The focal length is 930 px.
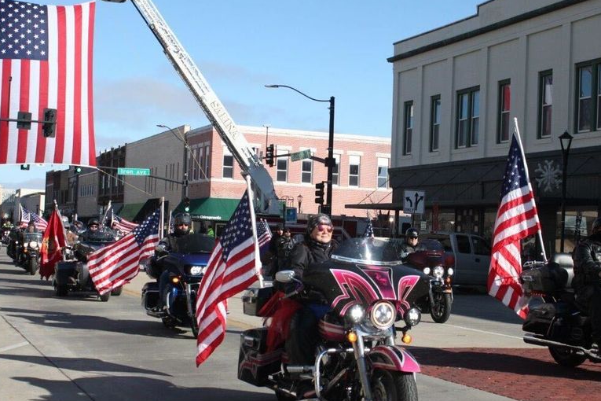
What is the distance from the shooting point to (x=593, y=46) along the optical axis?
32154 millimetres

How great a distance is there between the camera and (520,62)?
3569 centimetres

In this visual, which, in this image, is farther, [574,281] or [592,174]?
[592,174]

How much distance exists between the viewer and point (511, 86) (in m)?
36.0

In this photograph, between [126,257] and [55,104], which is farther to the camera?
[55,104]

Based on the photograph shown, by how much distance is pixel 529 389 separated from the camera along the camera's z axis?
9544 mm

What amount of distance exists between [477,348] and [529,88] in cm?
2364

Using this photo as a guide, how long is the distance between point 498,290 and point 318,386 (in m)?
5.33

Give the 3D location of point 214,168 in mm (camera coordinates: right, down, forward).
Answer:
(-5740, -2132, 62580)

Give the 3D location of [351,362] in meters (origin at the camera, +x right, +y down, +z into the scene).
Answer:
(0.38, 1.19, 6.84)

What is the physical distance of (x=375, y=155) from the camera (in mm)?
66306

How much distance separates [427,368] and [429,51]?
31.8 metres

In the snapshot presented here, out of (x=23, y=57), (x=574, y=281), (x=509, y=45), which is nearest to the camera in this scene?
(x=574, y=281)

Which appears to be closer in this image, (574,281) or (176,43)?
(574,281)

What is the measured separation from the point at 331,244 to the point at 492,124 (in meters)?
29.6

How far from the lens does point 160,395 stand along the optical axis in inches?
348

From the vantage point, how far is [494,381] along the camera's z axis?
10.0 meters

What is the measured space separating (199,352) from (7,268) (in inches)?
1101

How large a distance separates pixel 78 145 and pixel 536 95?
1671cm

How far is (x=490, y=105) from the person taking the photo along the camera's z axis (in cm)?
3729

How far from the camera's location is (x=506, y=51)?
120 ft

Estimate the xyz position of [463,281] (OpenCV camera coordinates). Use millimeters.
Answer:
(4858, 2429, 27706)

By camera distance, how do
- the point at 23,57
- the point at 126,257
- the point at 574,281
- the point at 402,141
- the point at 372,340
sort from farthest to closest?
the point at 402,141 > the point at 23,57 > the point at 126,257 > the point at 574,281 > the point at 372,340
